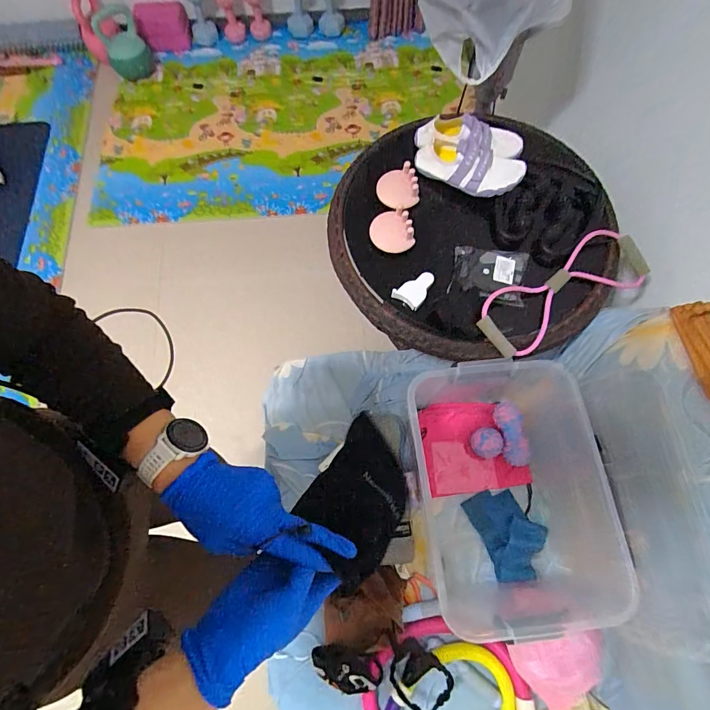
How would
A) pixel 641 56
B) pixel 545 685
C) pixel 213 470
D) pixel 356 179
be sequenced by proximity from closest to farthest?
pixel 213 470
pixel 545 685
pixel 356 179
pixel 641 56

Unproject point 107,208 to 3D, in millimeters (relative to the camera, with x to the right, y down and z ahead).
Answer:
(-963, -570, 1520)

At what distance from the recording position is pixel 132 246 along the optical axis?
152.7cm

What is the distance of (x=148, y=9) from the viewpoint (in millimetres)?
1477

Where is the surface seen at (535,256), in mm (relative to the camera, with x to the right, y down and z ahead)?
(378, -207, 816)

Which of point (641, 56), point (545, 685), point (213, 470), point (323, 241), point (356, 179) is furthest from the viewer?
point (323, 241)

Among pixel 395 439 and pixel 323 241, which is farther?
pixel 323 241

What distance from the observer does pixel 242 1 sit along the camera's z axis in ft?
4.96

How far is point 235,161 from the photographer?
5.187ft

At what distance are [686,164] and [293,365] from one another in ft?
5.13

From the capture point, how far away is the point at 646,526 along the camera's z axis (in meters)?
0.71

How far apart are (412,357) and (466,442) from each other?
0.816ft

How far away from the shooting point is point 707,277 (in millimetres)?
1543

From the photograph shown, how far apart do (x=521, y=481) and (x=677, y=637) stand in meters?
0.34

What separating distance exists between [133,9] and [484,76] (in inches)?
57.17

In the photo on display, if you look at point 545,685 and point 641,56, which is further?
point 641,56

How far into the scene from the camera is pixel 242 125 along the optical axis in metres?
1.61

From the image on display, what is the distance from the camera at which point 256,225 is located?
5.009 ft

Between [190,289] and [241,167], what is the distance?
0.54m

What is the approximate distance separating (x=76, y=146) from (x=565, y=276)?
6.106 feet

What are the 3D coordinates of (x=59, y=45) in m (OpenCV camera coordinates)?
(-1.195, -1.253, 1.580)

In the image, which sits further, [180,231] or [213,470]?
[180,231]

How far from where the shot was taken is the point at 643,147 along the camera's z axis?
134.7cm
